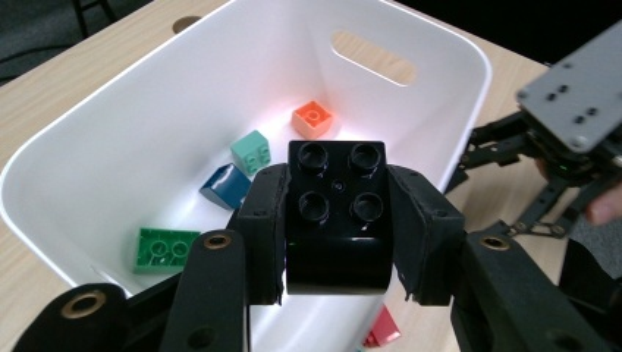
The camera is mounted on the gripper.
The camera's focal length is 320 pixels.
<question>Does the orange block at x=311, y=119 surpass 20 millimetres in width?</question>
<answer>yep</answer>
<question>Which of the white bin and the orange block at x=311, y=119 is at the front, depth-wise? Use a full sentence.</question>
<answer>Comparing the white bin and the orange block at x=311, y=119, the smaller distance from the camera belongs to the white bin.</answer>
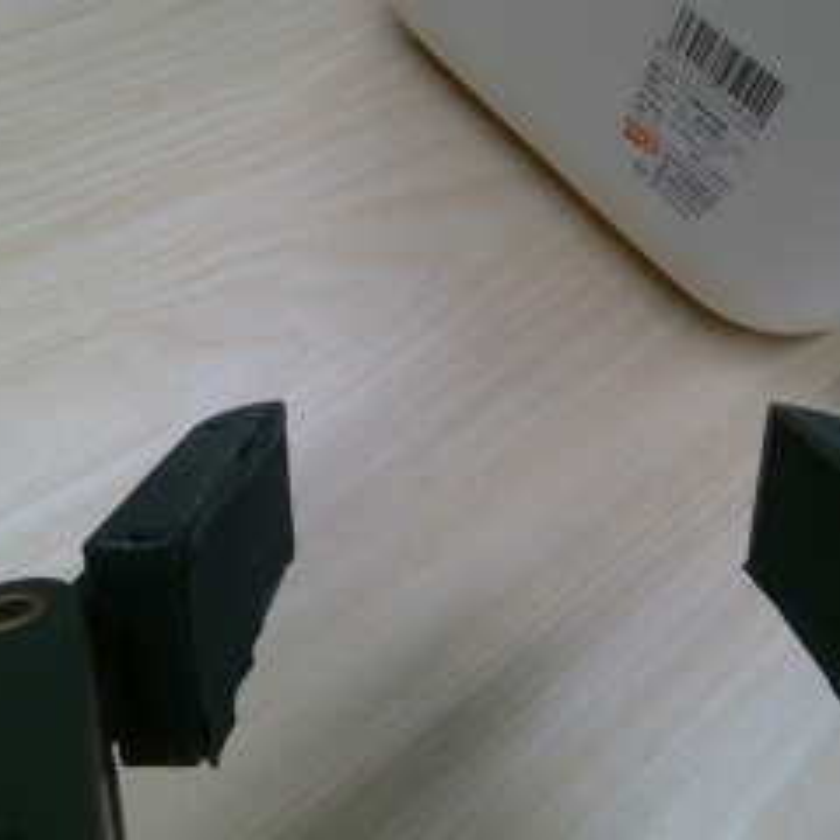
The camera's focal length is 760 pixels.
<question>Does the white sticker surpass 60 millimetres in width?</question>
<answer>nope</answer>
